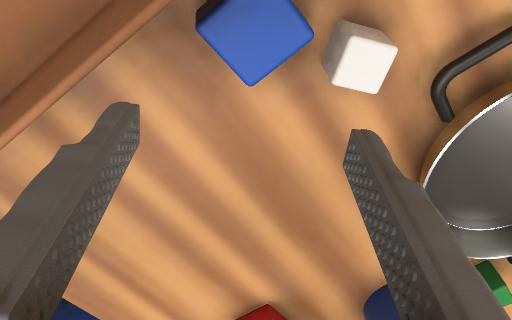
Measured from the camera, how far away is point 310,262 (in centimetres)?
40.2

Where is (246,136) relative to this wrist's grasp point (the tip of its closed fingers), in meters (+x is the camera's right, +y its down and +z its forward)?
(-0.003, -0.008, 0.145)

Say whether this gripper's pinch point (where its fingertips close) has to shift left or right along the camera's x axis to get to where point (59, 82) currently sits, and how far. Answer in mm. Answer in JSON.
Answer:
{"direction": "left", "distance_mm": 73}

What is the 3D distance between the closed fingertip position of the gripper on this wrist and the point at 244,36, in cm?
9.2

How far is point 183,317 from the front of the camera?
1.411ft

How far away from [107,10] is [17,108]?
6.8 cm

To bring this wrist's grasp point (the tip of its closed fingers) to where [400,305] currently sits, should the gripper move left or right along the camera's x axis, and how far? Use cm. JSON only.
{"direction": "right", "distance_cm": 4.0}

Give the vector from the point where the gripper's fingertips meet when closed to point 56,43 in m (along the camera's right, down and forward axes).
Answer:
(-0.113, -0.059, 0.085)

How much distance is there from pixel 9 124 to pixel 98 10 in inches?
3.71

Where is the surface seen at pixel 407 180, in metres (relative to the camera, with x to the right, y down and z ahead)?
(0.047, 0.006, 0.133)

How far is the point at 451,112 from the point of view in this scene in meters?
0.299

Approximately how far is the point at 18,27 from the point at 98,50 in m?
0.117

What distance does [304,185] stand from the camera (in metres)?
0.346

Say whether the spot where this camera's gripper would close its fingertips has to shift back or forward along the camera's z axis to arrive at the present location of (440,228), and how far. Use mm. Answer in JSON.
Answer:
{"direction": "back", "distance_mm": 56}

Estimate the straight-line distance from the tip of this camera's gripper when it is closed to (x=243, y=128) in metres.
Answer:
0.141

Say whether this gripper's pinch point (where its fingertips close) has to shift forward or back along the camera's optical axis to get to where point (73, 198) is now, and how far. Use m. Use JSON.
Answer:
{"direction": "back", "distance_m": 0.063}

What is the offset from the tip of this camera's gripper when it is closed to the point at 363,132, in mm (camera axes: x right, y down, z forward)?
(45, -1, -5)

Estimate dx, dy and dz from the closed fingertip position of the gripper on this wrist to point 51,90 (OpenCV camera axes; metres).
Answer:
(-0.077, -0.018, 0.004)

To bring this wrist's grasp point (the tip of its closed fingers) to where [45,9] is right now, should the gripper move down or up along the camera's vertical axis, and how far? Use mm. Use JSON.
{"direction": "up", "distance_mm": 75}

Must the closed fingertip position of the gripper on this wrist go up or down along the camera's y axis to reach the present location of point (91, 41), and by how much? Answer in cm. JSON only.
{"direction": "up", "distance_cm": 4.2}
